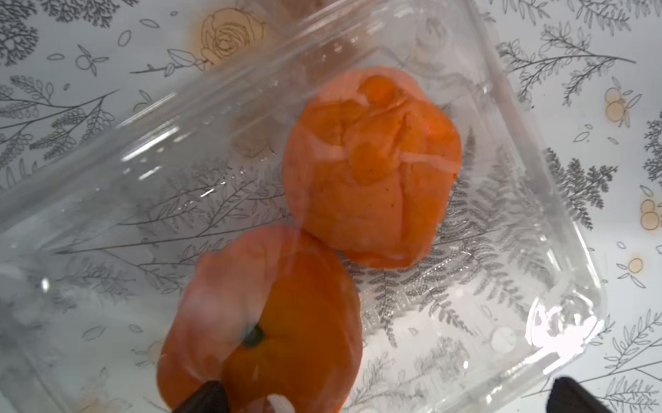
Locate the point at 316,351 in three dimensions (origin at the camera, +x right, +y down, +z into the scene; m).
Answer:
(-0.003, 0.040, 0.099)

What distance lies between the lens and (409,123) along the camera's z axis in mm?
107

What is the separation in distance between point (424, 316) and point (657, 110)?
6.24 inches

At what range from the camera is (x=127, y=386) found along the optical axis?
0.580 feet

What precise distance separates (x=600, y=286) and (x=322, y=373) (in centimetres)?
15.9

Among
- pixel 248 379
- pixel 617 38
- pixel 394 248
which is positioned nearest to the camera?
pixel 248 379

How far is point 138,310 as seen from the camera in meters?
0.17

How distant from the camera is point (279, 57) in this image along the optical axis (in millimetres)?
158

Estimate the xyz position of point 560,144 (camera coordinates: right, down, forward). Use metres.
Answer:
(0.118, -0.030, 0.153)

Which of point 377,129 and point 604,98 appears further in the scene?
point 604,98

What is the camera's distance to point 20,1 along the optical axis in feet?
0.53

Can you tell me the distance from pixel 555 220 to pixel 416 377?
0.11 meters

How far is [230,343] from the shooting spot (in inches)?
3.87

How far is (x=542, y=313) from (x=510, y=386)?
41mm

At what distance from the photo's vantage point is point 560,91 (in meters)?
0.15

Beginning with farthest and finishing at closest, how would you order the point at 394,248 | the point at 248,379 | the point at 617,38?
the point at 617,38
the point at 394,248
the point at 248,379

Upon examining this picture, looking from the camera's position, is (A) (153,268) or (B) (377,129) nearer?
(B) (377,129)

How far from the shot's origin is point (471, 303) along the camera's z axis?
0.16m

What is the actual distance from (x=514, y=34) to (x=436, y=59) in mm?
41

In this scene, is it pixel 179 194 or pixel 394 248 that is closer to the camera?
pixel 394 248

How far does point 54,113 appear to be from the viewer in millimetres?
166

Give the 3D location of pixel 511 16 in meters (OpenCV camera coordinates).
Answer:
(0.088, -0.086, 0.149)

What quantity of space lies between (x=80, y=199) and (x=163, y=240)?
3.9 centimetres
